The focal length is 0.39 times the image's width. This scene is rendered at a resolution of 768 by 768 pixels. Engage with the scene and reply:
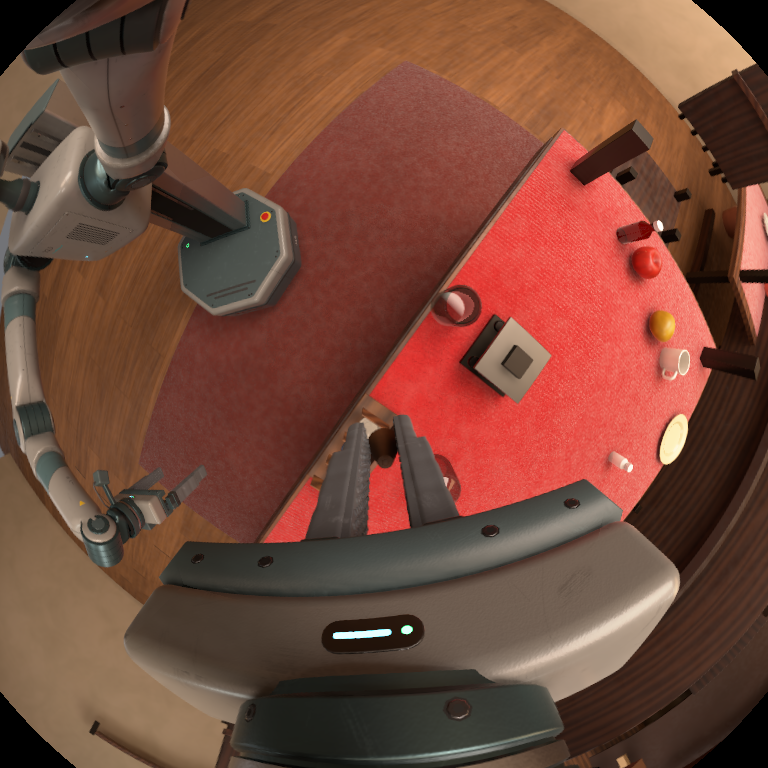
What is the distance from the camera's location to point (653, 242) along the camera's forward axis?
589 mm

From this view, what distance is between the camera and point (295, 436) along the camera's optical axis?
1.494 m

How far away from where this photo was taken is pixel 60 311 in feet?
4.244

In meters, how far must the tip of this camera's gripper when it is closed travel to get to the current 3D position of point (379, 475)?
0.546

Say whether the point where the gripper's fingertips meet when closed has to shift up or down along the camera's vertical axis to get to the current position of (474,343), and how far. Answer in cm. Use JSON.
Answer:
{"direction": "up", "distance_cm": 12.6}

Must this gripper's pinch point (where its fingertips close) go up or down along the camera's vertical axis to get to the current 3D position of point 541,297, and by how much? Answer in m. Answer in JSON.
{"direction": "up", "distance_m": 0.246}

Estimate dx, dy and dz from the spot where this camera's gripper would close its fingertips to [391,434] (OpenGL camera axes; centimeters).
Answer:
(0.7, 0.0, -0.1)

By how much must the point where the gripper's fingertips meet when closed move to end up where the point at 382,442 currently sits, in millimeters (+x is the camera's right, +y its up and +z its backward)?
(1, -4, 10)

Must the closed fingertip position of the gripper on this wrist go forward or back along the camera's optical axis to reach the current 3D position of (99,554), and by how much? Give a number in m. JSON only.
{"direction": "forward", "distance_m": 0.036}

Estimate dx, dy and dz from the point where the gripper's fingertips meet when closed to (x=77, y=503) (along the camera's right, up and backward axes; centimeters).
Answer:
(-49.1, -15.7, -5.8)

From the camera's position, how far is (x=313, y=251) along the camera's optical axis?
4.281 ft

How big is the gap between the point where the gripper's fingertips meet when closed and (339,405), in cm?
127.9

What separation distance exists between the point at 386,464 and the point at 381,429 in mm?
33

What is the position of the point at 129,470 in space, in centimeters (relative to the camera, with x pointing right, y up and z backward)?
(-189.0, -64.2, -156.3)

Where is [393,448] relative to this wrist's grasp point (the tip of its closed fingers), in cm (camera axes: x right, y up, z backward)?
(0.8, -0.7, 1.2)

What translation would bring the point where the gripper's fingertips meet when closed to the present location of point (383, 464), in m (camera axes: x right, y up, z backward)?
(0.001, -0.015, 0.022)

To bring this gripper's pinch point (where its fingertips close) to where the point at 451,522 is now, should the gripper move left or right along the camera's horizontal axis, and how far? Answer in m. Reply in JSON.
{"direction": "right", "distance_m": 0.019}

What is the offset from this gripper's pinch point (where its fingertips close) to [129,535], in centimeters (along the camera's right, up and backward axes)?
(-43.2, -22.2, -11.9)

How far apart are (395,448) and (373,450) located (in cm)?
1.5

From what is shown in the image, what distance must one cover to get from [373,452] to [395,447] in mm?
15
